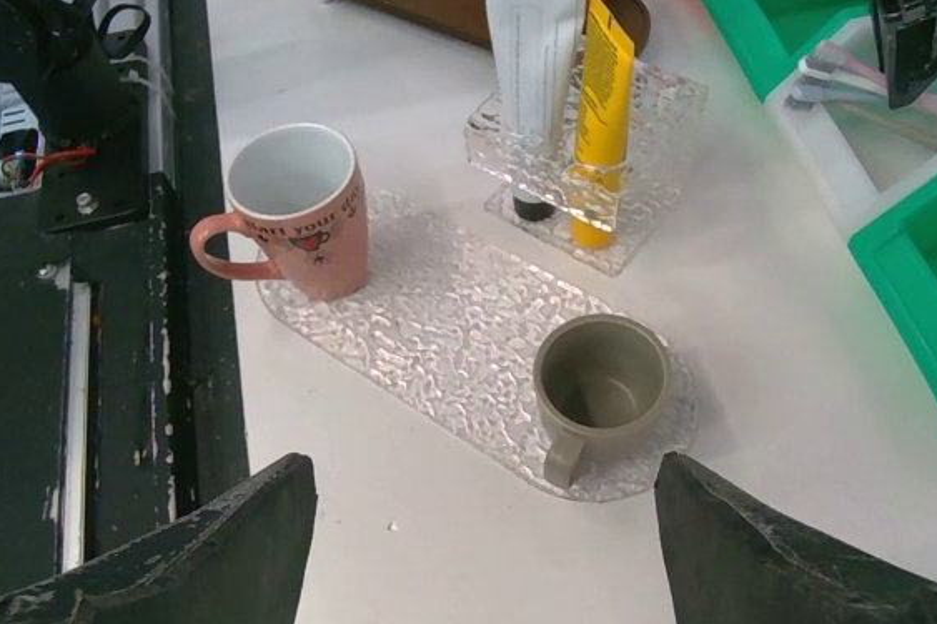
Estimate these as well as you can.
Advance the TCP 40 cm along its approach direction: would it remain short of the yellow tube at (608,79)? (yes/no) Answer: No.
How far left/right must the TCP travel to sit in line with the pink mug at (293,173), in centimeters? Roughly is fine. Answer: Looks like 11 cm to the left.
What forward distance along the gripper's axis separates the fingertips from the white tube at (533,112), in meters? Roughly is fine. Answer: Still 0.27 m.
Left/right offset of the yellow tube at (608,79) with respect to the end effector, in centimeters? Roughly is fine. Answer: Maybe 6 cm to the right.
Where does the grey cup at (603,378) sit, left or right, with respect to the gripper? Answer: My answer: right.
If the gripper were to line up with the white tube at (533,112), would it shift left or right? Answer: Easy: right.
